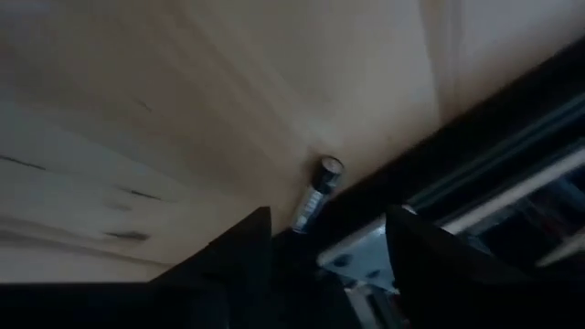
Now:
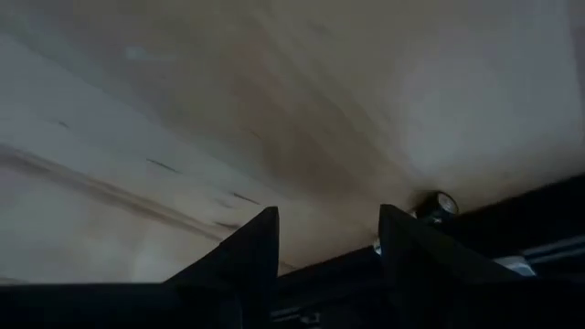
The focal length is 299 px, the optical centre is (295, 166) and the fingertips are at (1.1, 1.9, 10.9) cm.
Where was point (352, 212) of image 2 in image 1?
[258, 192]
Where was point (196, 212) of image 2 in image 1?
[80, 222]
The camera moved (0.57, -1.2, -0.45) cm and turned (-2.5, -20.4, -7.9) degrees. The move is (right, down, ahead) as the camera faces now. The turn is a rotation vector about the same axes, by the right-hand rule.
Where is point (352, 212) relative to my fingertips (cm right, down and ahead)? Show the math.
In image 1: (258, 192)
Lens distortion: small
With the camera's turn undone = (258, 192) rotated by (2.5, 20.4, 7.9) degrees = (363, 181)
Disparity in y = 181 - 212 = -31 px
Pixels from centre = 181 - 166 = 15 px
Depth = (focal length * move down - pixels from centre * move ahead) / disparity = (299 * (-1.2) - 15 * (-0.45)) / (-31) = (-358.8 - (-6.75)) / (-31) = -352.05 / (-31) = 11.4 cm
Right of the camera = (x - centre x) * depth / focal length = (352 - 295) * 11.4 / 299 = 2.2 cm
Down from the camera = (y - centre y) * depth / focal length = (212 - 166) * 11.4 / 299 = 1.8 cm
Offset = (right, down, depth) - fingertips = (2.2, 1.8, 11.4) - (1.1, 1.9, 10.9) = (1.1, -0.1, 0.5) cm
Is that point where the fingertips would close? yes
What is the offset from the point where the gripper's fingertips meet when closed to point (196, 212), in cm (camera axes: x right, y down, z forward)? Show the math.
In image 1: (80, 222)
Lens distortion: small
With the camera's turn undone = (80, 222) rotated by (2.5, 20.4, 7.9) degrees = (210, 182)
Disparity in y = 182 - 212 = -30 px
Pixels from centre = 182 - 166 = 16 px
Depth = (focal length * move down - pixels from centre * move ahead) / disparity = (299 * (-1.2) - 16 * (-0.45)) / (-30) = (-358.8 - (-7.2)) / (-30) = -351.6 / (-30) = 11.7 cm
Right of the camera = (x - centre x) * depth / focal length = (196 - 295) * 11.7 / 299 = -3.9 cm
Down from the camera = (y - centre y) * depth / focal length = (212 - 166) * 11.7 / 299 = 1.8 cm
Offset = (right, down, depth) - fingertips = (-3.9, 1.8, 11.7) - (1.1, 1.9, 10.9) = (-5.0, -0.1, 0.8) cm
Is that point where the fingertips would close? maybe
